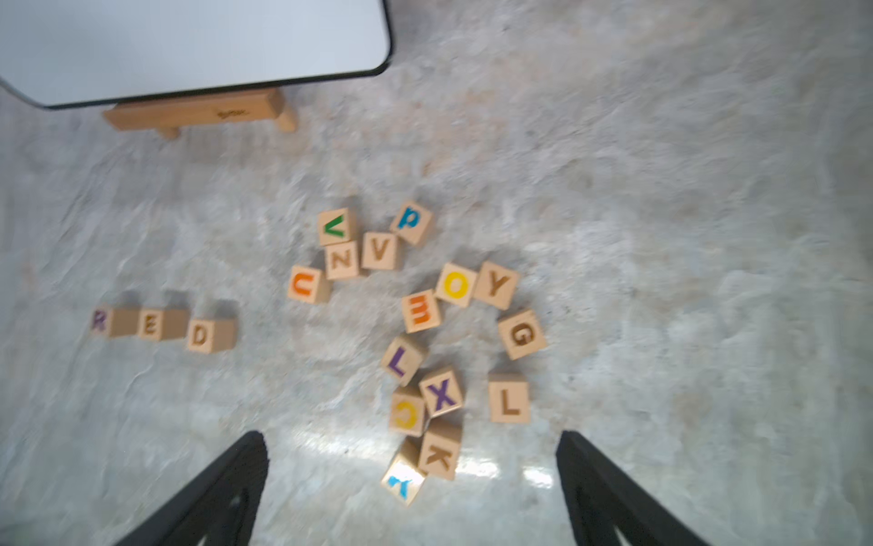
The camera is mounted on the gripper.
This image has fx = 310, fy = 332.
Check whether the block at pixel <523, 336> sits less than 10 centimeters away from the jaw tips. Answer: No.
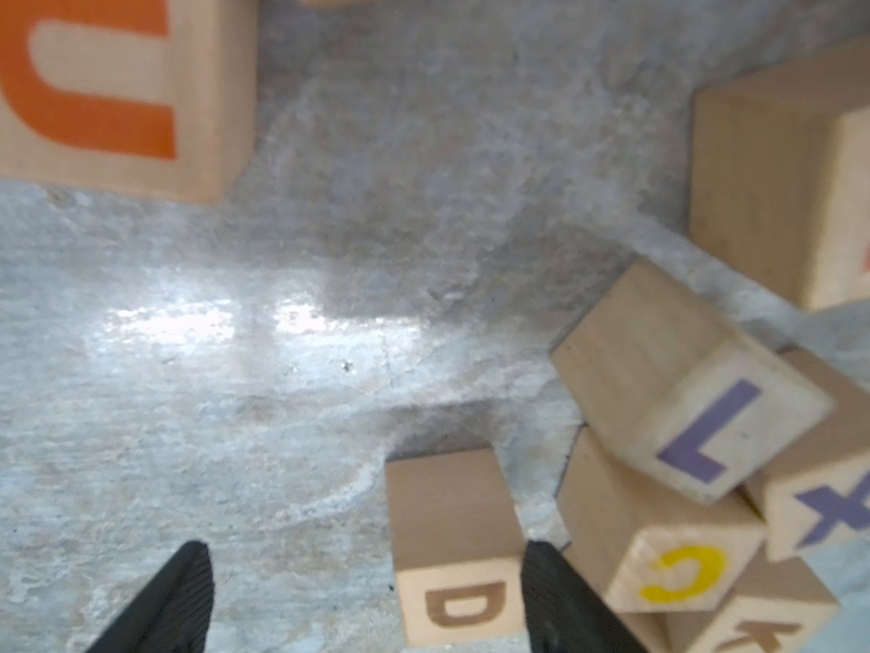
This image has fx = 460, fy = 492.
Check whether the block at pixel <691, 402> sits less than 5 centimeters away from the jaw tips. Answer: No.
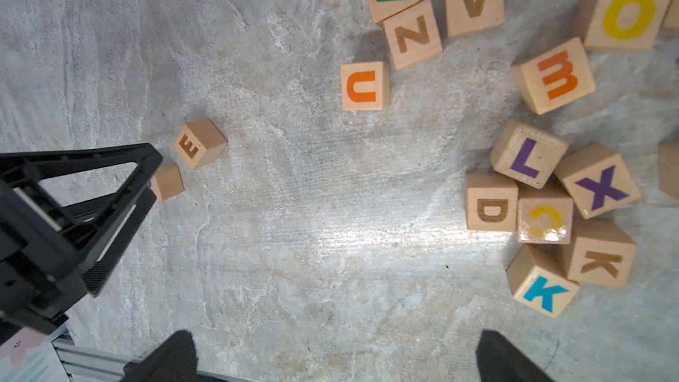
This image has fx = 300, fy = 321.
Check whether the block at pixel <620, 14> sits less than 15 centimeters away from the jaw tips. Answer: No.
